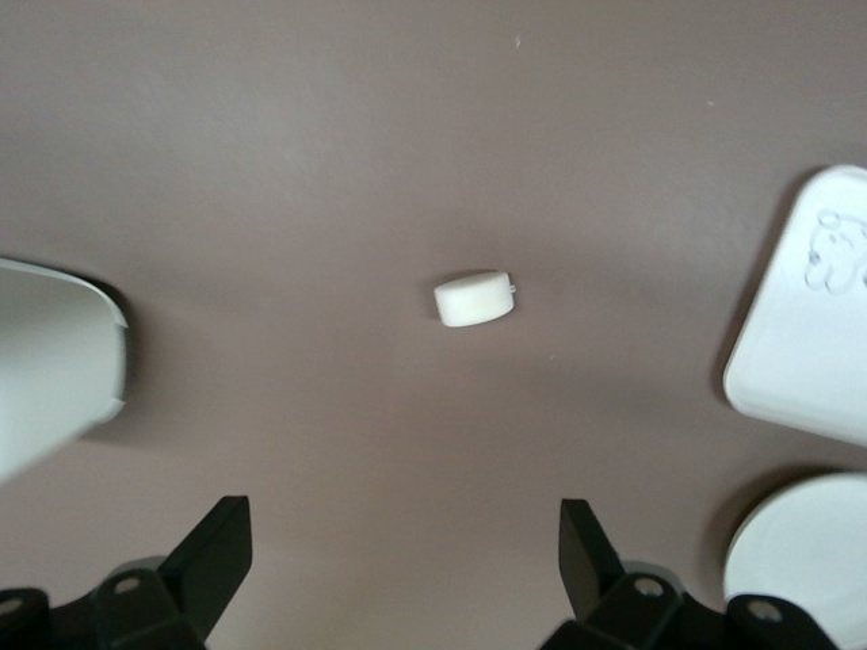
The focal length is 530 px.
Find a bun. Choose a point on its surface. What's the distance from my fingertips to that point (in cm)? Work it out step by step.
Where the fingertips would meet: at (404, 529), depth: about 16.4 cm
Bun: at (473, 299), depth: about 43.3 cm
Forward = object depth - fingertip depth = 43.3 - 16.4 = 26.9 cm
Right of the fingertips: about 4.0 cm
Down from the fingertips: about -8.8 cm
Total distance = sqrt(forward^2 + right^2 + down^2) = sqrt(26.9^2 + 4.0^2 + (-8.8)^2) = 28.6 cm
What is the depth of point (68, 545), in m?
0.526
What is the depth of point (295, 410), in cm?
49.0
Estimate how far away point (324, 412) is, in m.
0.490
